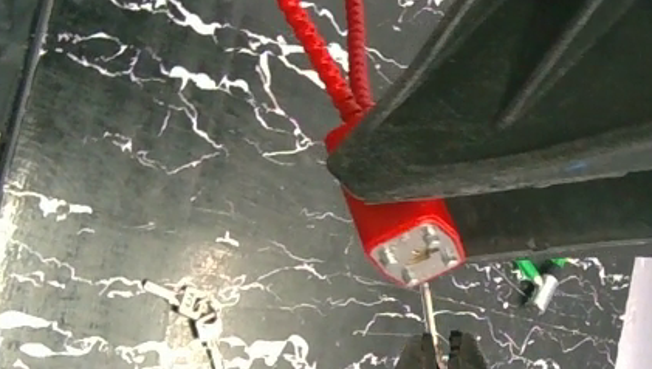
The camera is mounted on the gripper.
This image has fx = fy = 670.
### Camera distance of the spot at [496, 234] in cm? Leave out the unit.
16

### Compare the spot at [391, 30] with the spot at [202, 335]: which one is closer to the camera?
spot at [202, 335]

### Would you say the spot at [188, 188] is behind the spot at [544, 236], depth-wise, from the camera's view?
yes

### Need the farther of the spot at [589, 251] and the spot at [27, 253] from the camera.
spot at [27, 253]

### how far away is the spot at [589, 251] from the spot at [188, 188]
In cm, please. Leave out the unit.
32

### How far are the spot at [496, 234] and the spot at [202, 335] from each other in cm? Leave out the unit.
32

